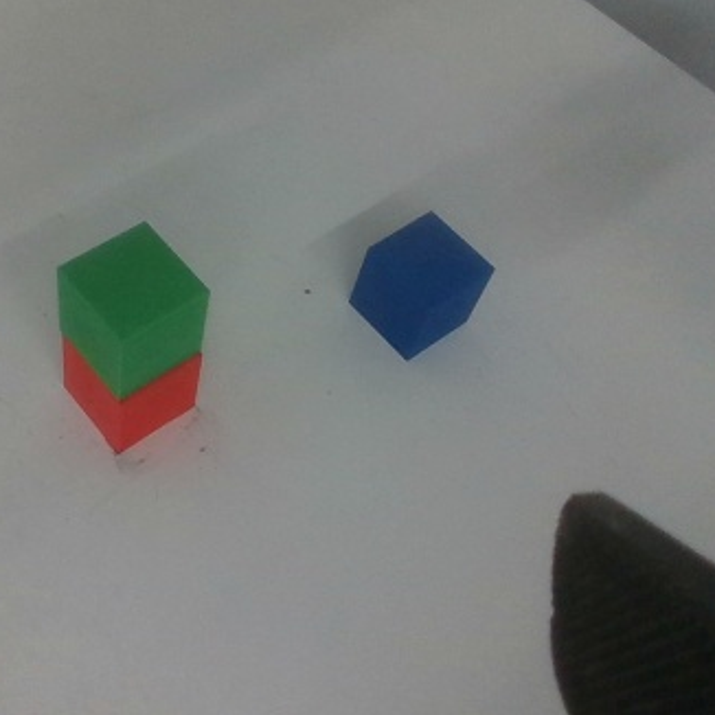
distance from fingertips to the small matte green cube seen at column 132, row 292 in centimeters?
33.3 cm
which way to nudge the arm for the blue cube seen at column 424, row 275, left or right
right
Do you need to move left to be aligned with the small matte bright-red cube seen at column 126, row 420?
yes
What's the forward offset of the small matte bright-red cube seen at column 126, row 420 from the fingertips along the tool axis in centimeters?
33.8 cm
